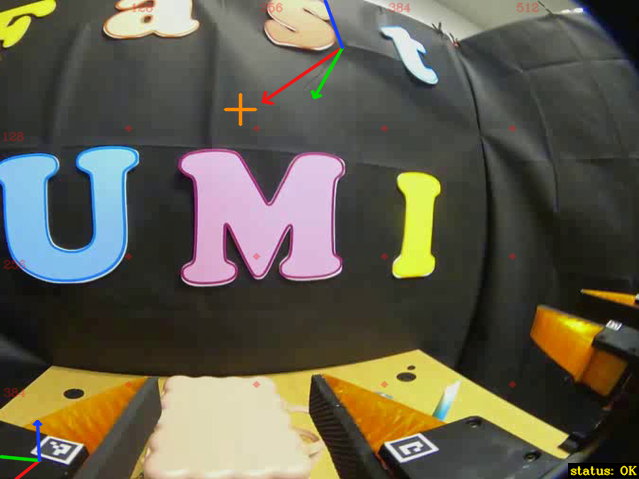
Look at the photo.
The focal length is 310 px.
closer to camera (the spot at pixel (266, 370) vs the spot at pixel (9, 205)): The spot at pixel (9, 205)
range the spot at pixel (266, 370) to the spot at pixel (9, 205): 72.0 cm
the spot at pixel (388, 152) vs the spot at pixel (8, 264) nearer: The spot at pixel (8, 264)
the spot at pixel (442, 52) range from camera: 81.5 cm
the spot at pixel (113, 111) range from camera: 44.9 cm
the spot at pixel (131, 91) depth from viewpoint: 45.9 cm
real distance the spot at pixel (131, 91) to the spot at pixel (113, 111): 6.2 cm
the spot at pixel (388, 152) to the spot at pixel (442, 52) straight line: 58.9 cm
